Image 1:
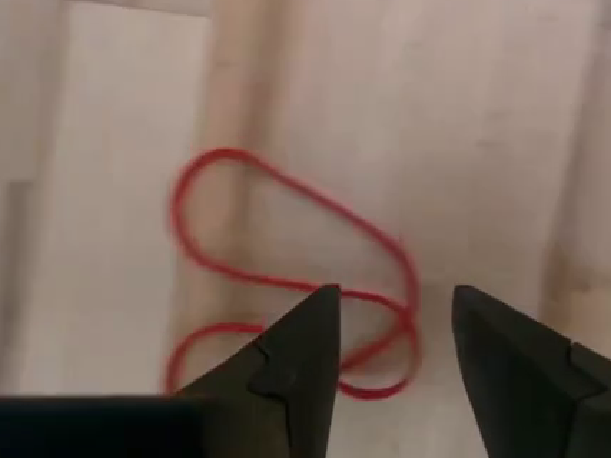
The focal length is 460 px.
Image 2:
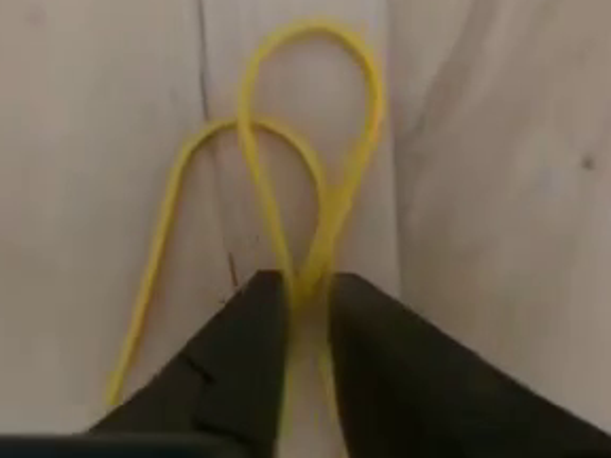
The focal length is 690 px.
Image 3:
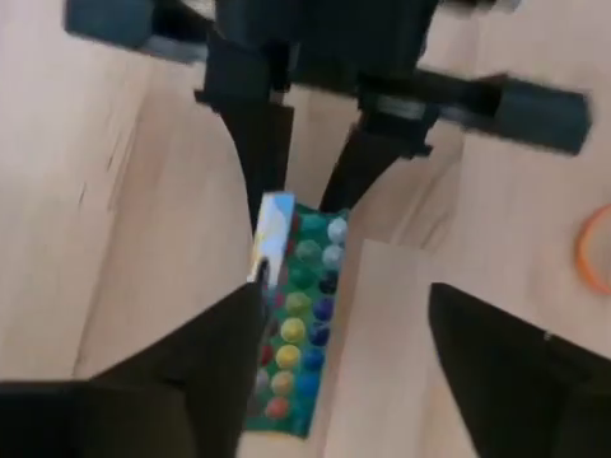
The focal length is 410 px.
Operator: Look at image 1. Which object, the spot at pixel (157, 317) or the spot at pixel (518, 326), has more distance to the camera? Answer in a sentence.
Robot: Comparing the spot at pixel (157, 317) with the spot at pixel (518, 326), the object at greater depth is the spot at pixel (157, 317).
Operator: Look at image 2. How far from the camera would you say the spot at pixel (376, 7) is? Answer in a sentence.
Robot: From where the picture was taken, the spot at pixel (376, 7) is about 4.1 inches away.
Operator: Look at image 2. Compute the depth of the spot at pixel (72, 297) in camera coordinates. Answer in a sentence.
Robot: From where the picture was taken, the spot at pixel (72, 297) is about 4.2 inches away.
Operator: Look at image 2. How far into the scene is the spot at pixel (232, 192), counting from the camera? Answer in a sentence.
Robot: The spot at pixel (232, 192) is at a depth of 4.2 inches.
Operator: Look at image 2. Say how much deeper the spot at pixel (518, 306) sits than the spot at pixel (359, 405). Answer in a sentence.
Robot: The distance from the camera to the spot at pixel (518, 306) exceeds that to the spot at pixel (359, 405) by 0.8 inches.
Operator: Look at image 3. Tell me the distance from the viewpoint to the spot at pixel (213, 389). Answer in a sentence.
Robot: Measured from the camera, the spot at pixel (213, 389) is 2.7 inches away.
